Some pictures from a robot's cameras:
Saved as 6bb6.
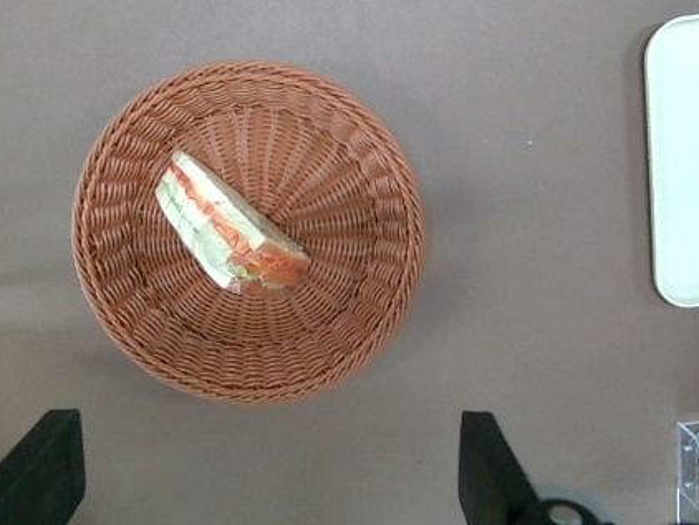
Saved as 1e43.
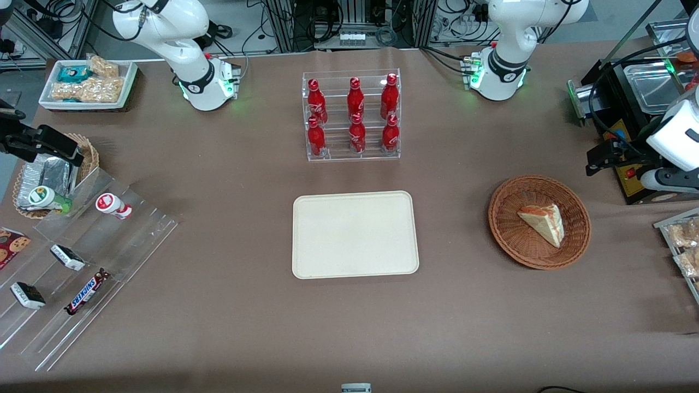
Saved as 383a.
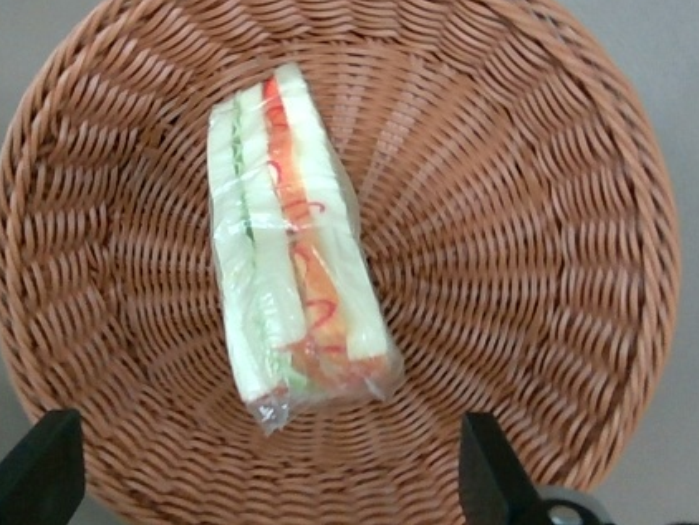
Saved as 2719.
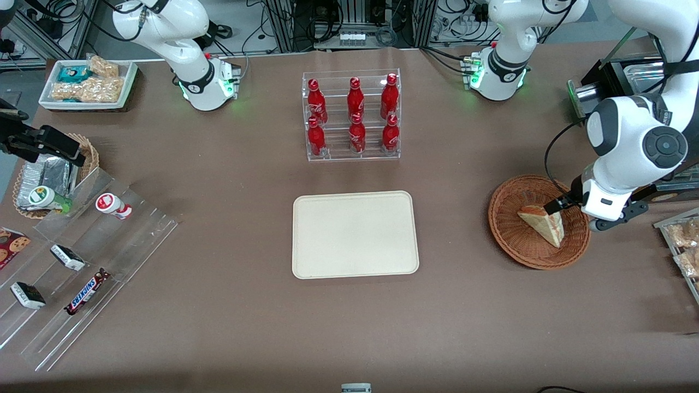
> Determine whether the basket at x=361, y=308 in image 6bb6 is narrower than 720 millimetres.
yes
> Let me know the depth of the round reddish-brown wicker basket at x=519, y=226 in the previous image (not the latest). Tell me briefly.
Somewhere near 302 millimetres.
